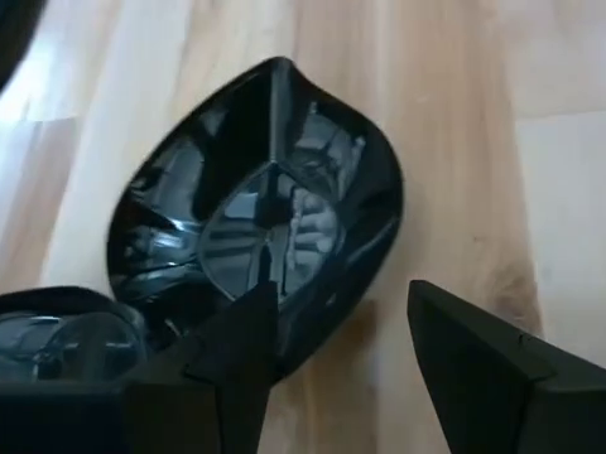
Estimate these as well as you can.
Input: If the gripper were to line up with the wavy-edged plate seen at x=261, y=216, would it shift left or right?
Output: Left.
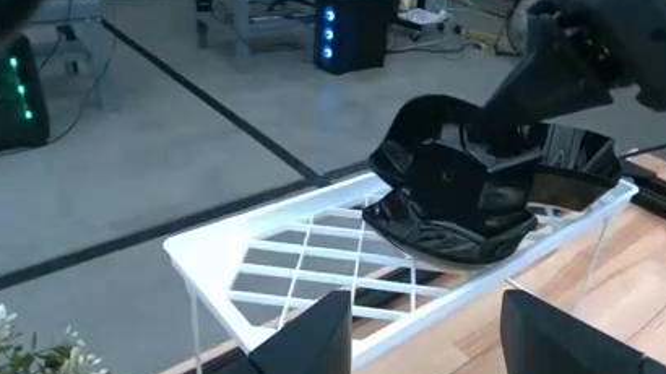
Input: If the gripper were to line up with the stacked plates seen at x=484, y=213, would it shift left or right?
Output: Right.
